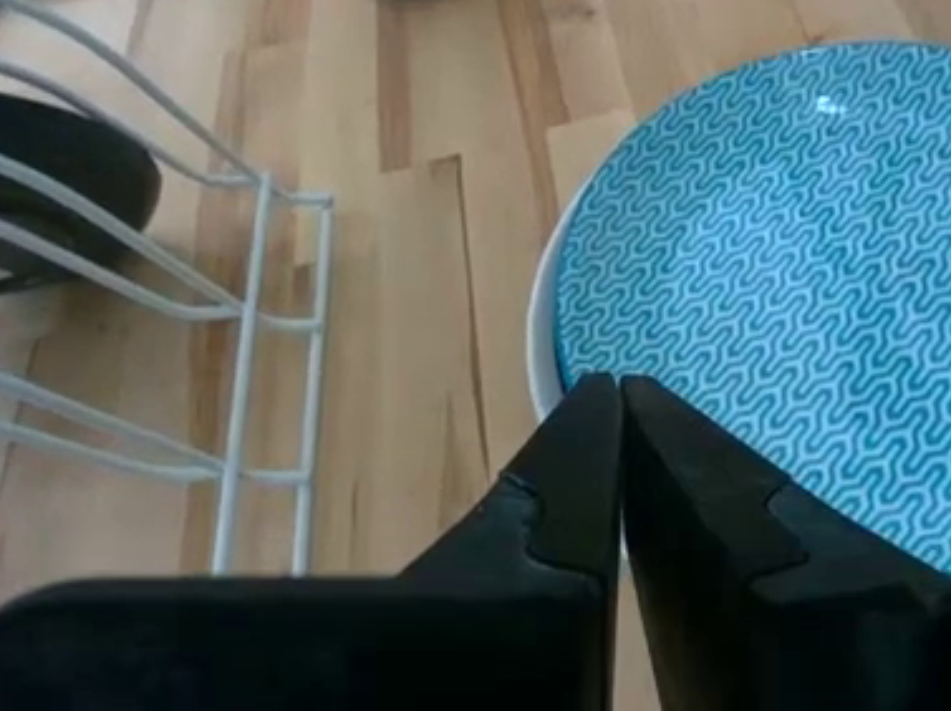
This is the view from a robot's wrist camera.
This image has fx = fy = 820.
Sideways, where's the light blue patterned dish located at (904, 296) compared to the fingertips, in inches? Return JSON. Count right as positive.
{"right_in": 4.5}

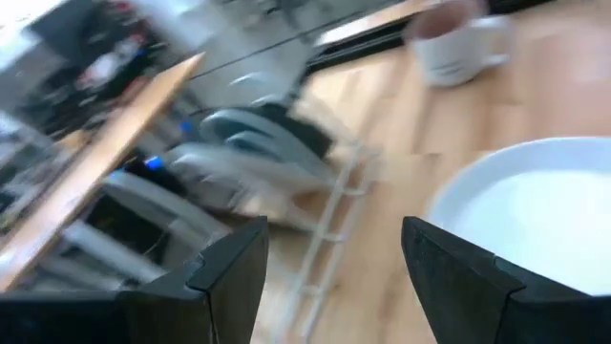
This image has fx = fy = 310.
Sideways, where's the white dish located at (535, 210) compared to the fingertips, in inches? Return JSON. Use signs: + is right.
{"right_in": 8.2}

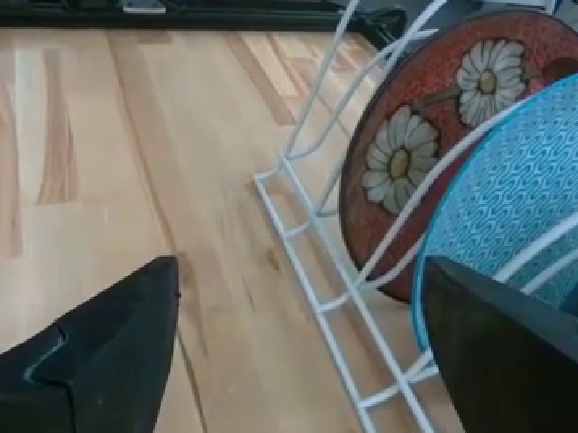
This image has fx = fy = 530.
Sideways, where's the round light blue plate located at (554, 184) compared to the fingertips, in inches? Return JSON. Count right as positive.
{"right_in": 5.8}

